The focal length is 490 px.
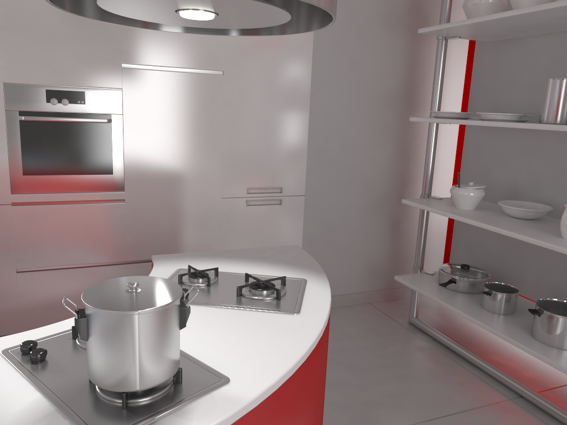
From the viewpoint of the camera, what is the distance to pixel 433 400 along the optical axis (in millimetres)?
2547

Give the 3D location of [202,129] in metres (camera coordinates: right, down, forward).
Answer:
(-0.50, -0.51, 3.05)

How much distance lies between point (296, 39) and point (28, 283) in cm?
220

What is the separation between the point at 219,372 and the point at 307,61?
2562mm

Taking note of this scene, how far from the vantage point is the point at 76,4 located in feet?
3.95

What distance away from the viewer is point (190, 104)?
299cm

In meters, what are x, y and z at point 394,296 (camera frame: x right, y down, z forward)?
(0.88, 0.67, 3.90)

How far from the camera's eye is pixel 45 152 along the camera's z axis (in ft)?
8.96

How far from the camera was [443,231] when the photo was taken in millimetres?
3989

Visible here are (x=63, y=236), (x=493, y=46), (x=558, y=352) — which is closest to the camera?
(x=558, y=352)

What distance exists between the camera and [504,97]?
3045 mm

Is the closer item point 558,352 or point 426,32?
point 558,352

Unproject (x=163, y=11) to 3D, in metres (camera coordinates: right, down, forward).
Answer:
(-0.28, -0.47, 1.15)

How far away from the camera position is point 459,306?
8.98ft

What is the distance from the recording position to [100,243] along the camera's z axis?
9.67ft

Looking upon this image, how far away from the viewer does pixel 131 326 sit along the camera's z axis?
88 centimetres

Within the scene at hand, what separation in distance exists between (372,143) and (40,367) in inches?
114

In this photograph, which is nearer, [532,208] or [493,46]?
[532,208]

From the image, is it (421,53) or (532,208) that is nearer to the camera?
(532,208)

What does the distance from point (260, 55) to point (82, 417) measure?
102 inches

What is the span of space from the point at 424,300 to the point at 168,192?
7.23ft

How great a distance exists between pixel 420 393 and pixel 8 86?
8.94 ft

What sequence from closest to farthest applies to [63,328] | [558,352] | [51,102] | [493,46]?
[63,328] < [558,352] < [51,102] < [493,46]
